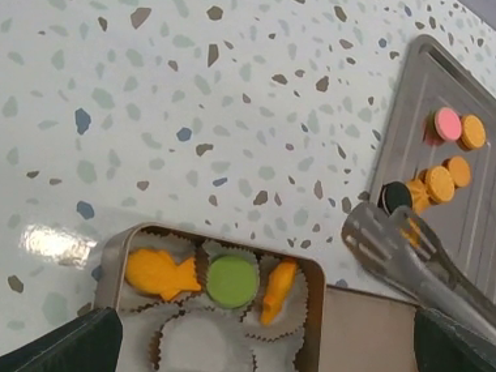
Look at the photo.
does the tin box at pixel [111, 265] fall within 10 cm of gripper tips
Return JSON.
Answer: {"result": false}
